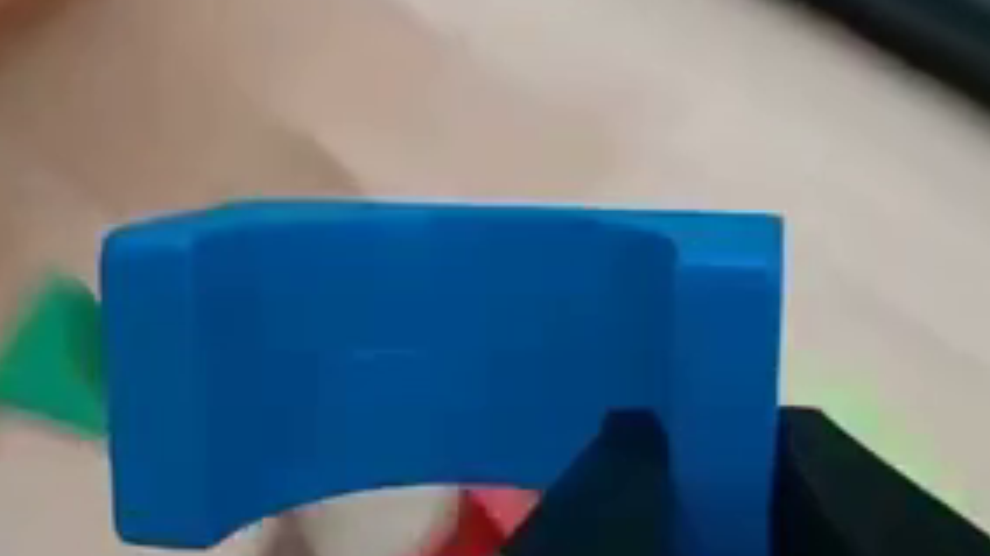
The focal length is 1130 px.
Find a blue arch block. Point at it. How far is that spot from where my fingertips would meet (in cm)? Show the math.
Where the fingertips would meet: at (714, 448), depth ≈ 10.9 cm
Blue arch block: at (432, 382), depth ≈ 11.7 cm
Ahead = object depth - fingertip depth = 11.7 - 10.9 = 0.8 cm
Right of the fingertips ≈ -2.8 cm
Down from the fingertips ≈ -0.5 cm
Distance = √(ahead² + right² + down²) = √(0.8² + (-2.8)² + (-0.5)²) = 3.0 cm
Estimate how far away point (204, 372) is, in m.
0.11
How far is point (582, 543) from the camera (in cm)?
7.5
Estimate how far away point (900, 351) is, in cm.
25.0
